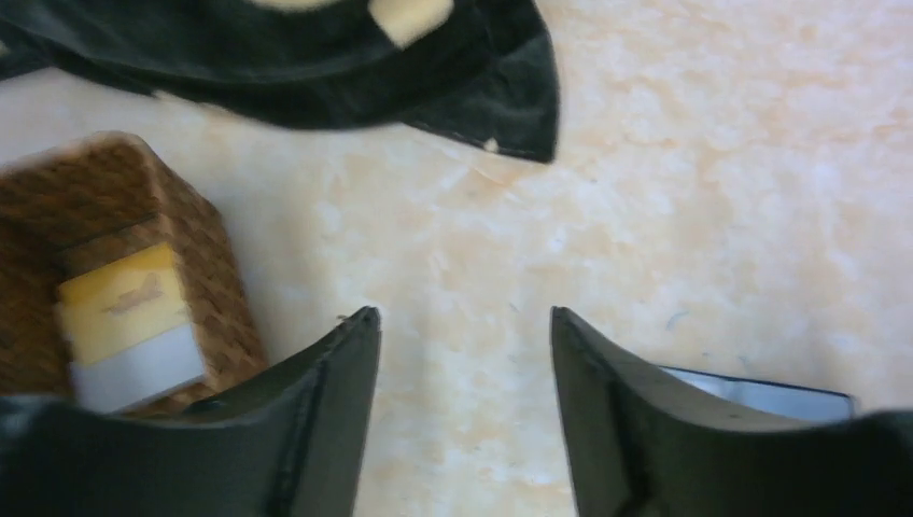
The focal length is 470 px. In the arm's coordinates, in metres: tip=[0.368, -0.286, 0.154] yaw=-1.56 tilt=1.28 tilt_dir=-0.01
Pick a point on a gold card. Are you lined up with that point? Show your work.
Gold card: at (122, 302)
Where the gripper would land if it went straight down: (446, 382)
Offset right in the picture: about -0.190 m
Offset up in the picture: about 0.040 m
Picture right, in the arm's axes = (cos(yaw), sin(yaw)) = (cos(-1.56), sin(-1.56)) = (0.011, -1.000)
Picture up, in the arm's axes = (-sin(yaw), cos(yaw)) = (1.000, 0.011)
Move = offset right * picture right + offset up * picture up = -0.190 * (0.011, -1.000) + 0.040 * (1.000, 0.011) = (0.038, 0.190) m
Goal = tip + move = (0.368, -0.286) + (0.038, 0.190) = (0.406, -0.096) m
Distance to move = sqrt(0.038^2 + 0.190^2) = 0.194 m
Lined up (within 0.02 m)? 0.194 >= 0.02, so no
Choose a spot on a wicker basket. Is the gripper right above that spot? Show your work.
Wicker basket: at (96, 201)
Where the gripper would land if it went straight down: (446, 382)
Offset right in the picture: about -0.206 m
Offset up in the picture: about 0.093 m
Picture right, in the arm's axes = (cos(yaw), sin(yaw)) = (cos(-1.56), sin(-1.56)) = (0.011, -1.000)
Picture up, in the arm's axes = (-sin(yaw), cos(yaw)) = (1.000, 0.011)
Move = offset right * picture right + offset up * picture up = -0.206 * (0.011, -1.000) + 0.093 * (1.000, 0.011) = (0.091, 0.207) m
Goal = tip + move = (0.368, -0.286) + (0.091, 0.207) = (0.459, -0.079) m
Distance to move = sqrt(0.091^2 + 0.207^2) = 0.226 m
Lined up (within 0.02 m)? 0.226 >= 0.02, so no
